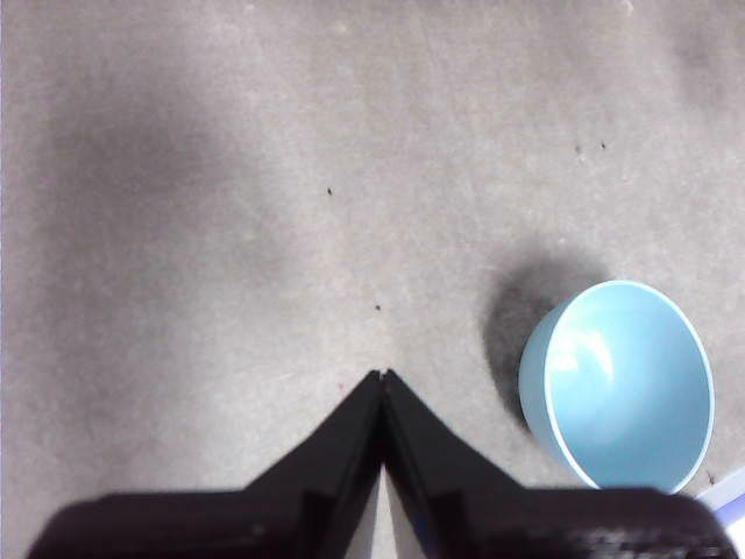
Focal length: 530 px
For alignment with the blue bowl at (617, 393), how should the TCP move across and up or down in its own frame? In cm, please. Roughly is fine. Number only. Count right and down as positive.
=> (+15, +12)
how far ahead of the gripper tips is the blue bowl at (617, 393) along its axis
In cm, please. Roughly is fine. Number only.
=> 19
